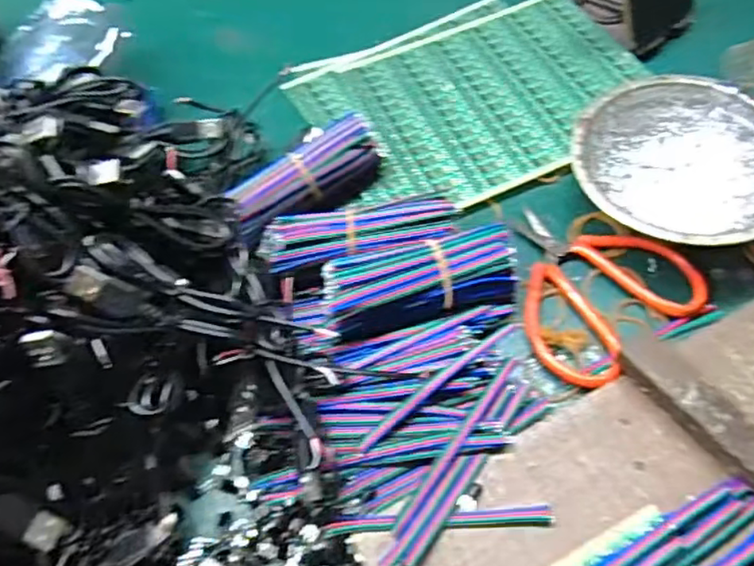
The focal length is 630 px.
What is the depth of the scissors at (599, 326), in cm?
34.3
